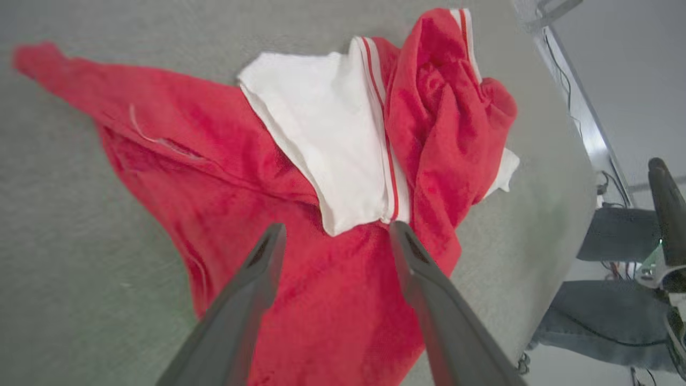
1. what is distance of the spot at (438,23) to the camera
207 mm
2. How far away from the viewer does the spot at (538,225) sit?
306 mm
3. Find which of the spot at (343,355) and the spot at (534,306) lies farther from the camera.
the spot at (534,306)
